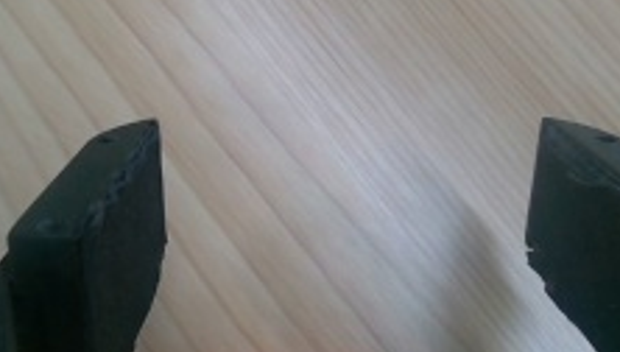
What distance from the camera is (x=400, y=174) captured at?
0.131m

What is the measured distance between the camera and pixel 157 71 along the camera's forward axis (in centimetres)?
14.0

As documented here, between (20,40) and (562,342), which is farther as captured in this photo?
(20,40)

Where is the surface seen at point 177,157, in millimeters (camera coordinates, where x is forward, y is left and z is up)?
(133, 29, 4)

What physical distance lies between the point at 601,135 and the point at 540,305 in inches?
1.82

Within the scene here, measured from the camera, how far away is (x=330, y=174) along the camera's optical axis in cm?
13.1

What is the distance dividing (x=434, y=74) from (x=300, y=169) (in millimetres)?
38

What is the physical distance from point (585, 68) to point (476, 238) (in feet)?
0.160

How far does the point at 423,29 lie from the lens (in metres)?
0.142

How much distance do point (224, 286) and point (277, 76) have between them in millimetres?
48

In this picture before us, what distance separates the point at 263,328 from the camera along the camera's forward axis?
12.2 cm

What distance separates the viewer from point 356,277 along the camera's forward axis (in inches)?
4.90

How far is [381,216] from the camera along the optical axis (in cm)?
12.8

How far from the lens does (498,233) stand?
12.7cm

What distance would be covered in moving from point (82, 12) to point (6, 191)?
4.7 centimetres

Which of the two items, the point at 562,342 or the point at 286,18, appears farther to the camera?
the point at 286,18

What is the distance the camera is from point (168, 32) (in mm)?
143

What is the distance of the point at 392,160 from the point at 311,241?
0.082ft

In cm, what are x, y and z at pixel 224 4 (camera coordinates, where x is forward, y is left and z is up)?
(14.5, 2.1, 4.2)

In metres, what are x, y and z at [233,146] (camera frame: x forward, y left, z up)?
(0.134, 0.017, 0.007)
